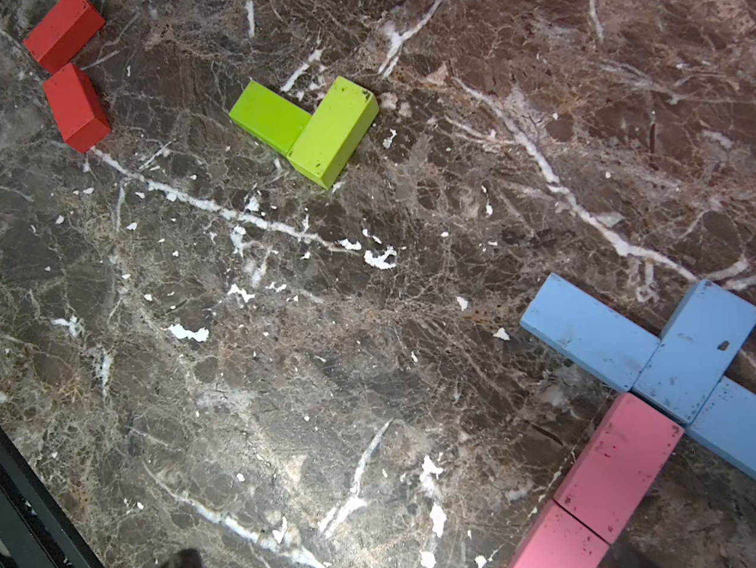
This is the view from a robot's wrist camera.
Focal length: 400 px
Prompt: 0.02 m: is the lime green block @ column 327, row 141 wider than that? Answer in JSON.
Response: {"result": true}

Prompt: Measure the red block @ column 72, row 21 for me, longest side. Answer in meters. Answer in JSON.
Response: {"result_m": 0.060}

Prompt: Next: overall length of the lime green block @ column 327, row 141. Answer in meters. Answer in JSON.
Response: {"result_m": 0.062}

